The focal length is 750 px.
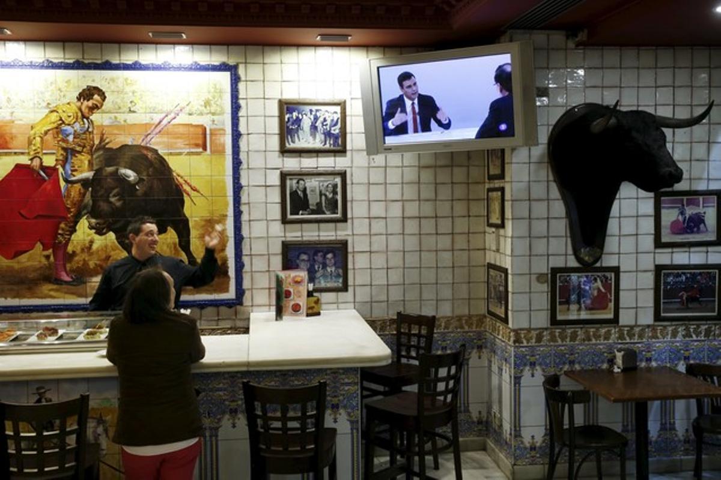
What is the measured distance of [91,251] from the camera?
5645 mm

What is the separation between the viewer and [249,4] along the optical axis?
5.11m

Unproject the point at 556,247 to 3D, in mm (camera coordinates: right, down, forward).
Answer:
(1437, 55, 5531)

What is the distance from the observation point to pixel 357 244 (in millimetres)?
5992

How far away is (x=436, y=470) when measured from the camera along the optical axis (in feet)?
18.6

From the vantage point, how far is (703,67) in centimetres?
564

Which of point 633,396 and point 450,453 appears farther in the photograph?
point 450,453

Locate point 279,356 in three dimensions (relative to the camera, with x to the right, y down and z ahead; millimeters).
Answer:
(-452, 649, 4191)

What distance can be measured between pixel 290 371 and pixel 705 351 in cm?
332

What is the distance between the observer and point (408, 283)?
6.07m

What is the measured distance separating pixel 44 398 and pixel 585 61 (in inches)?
166

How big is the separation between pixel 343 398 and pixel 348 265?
182cm

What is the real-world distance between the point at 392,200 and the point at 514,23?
5.38 feet

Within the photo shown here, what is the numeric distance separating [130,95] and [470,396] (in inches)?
140

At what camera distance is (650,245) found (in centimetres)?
564

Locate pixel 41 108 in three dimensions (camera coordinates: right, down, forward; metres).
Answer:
(-2.35, -0.97, 5.55)

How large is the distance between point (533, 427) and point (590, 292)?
3.56 ft

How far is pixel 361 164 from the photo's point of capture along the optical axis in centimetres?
595

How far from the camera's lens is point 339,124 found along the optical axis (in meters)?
5.88

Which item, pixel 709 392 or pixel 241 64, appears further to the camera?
pixel 241 64

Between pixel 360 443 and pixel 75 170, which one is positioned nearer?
pixel 360 443
